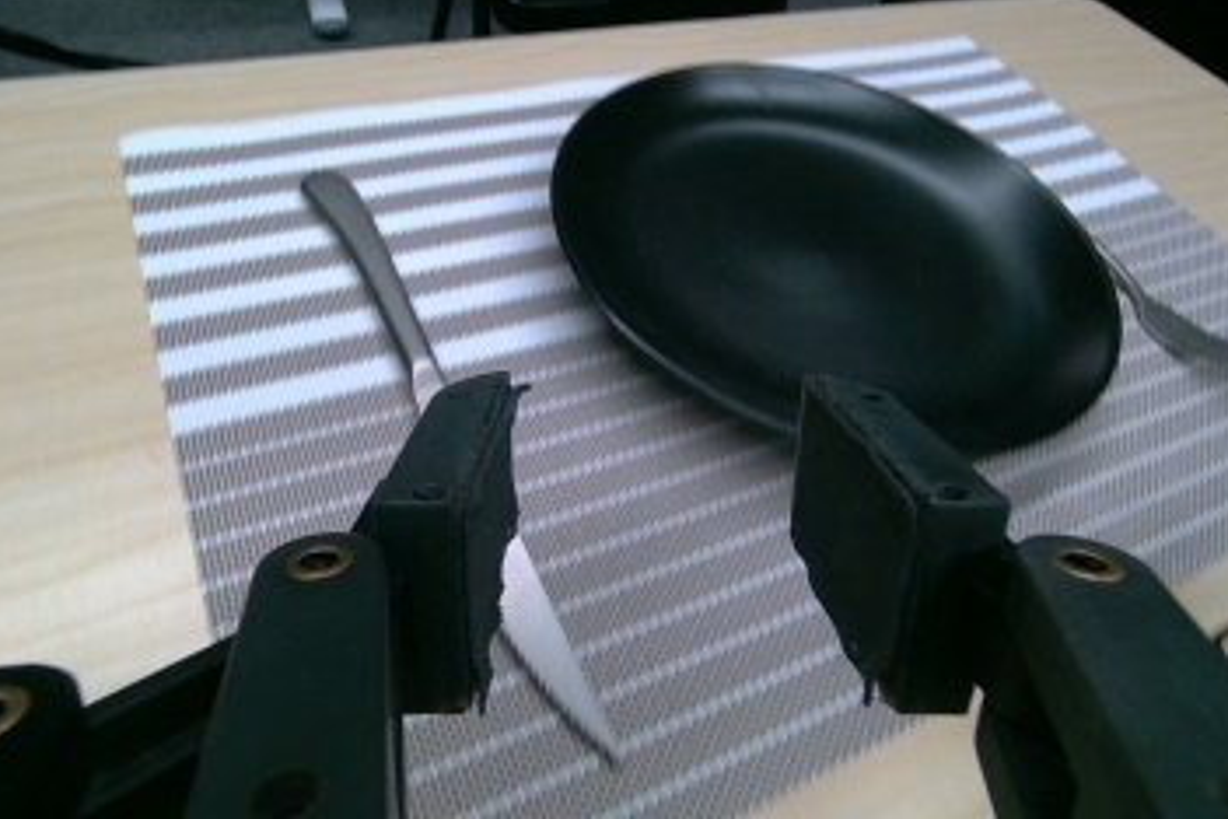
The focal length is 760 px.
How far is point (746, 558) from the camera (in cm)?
22.0
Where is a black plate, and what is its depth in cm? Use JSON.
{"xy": [802, 232], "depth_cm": 30.2}
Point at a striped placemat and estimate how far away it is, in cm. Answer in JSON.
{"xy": [1194, 460], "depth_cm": 26.8}
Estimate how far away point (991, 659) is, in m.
0.07
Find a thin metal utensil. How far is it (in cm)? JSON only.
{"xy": [1184, 337], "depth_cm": 30.2}
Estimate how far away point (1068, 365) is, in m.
0.25
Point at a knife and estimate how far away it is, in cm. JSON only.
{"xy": [537, 635], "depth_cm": 19.8}
